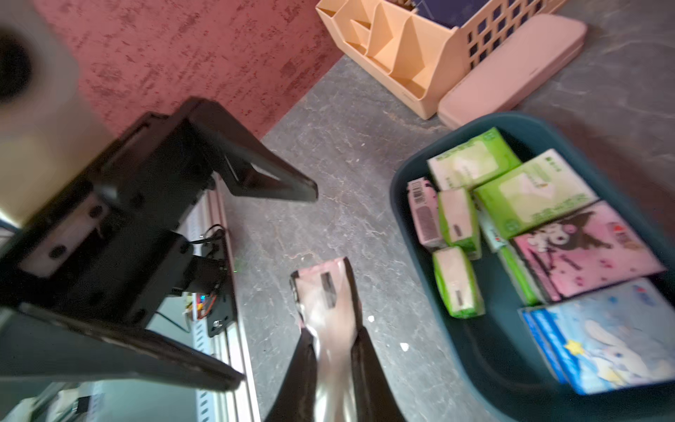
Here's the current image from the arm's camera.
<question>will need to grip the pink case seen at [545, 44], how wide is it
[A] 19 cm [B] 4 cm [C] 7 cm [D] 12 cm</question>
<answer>C</answer>
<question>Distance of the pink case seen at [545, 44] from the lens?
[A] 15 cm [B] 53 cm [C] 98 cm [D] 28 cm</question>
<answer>D</answer>
